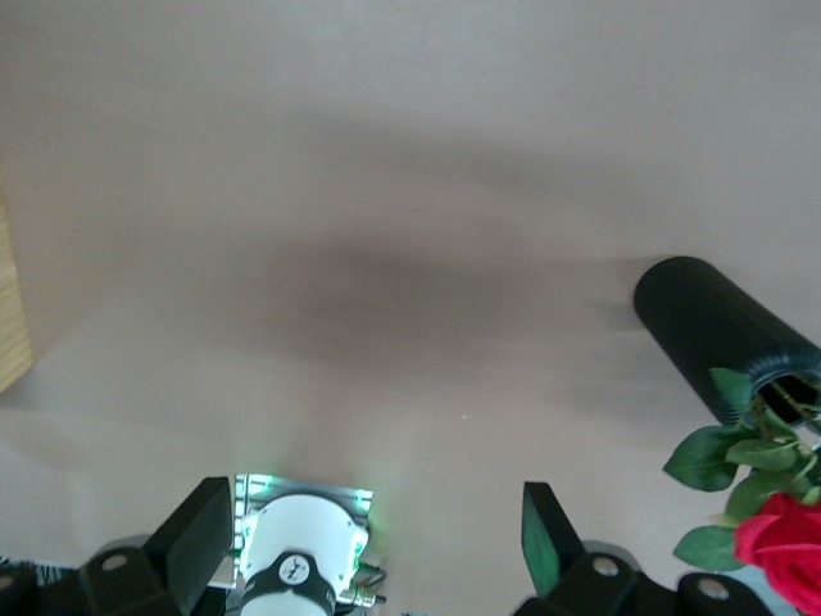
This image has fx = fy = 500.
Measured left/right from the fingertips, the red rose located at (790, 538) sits 23.4 centimetres right.
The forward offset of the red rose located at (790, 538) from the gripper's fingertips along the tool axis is 11.4 centimetres.
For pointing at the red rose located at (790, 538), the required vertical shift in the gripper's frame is down.
